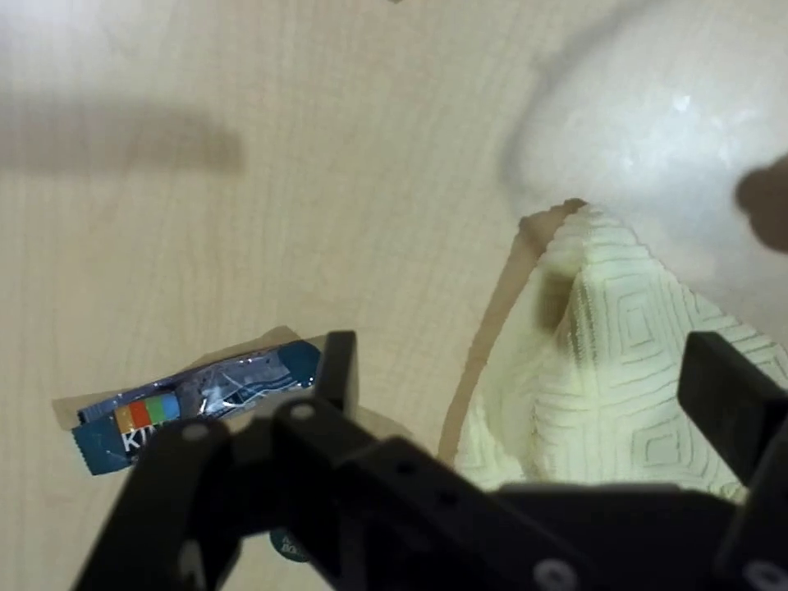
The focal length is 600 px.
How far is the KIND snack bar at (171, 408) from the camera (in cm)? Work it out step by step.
Real size ≈ 15.2 cm
Edge pixels: (79, 448), (315, 347)
Size in pixels = sqrt((315 - 79)^2 + (448 - 347)^2) = 257 px
Depth = focal length * real size / size in pixels = 600 * 15.2 / 257 = 35.5 cm
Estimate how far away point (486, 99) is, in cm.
35.2
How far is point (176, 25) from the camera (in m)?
0.321
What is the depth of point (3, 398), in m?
0.387
